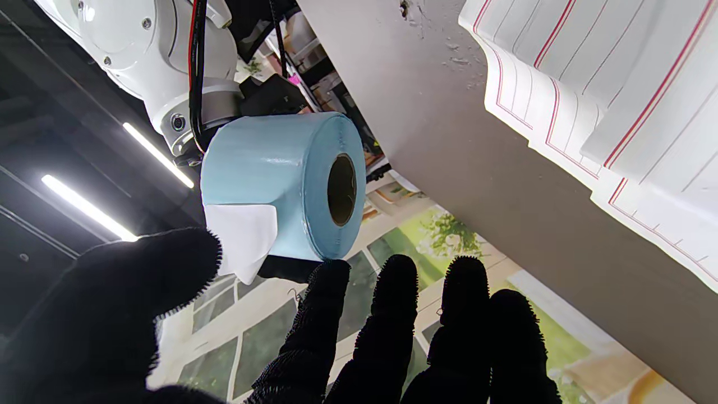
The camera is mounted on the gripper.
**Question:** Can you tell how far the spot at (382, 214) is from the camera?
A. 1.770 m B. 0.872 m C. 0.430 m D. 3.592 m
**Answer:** B

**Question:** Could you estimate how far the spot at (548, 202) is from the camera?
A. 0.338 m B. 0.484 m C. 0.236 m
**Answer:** A

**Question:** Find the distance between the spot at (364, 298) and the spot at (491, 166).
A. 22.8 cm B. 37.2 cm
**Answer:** B

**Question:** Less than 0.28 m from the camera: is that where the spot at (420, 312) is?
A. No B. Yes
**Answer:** A

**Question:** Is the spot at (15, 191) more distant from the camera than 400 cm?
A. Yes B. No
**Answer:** B

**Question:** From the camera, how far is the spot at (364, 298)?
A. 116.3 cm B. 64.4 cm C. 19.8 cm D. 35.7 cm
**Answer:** B

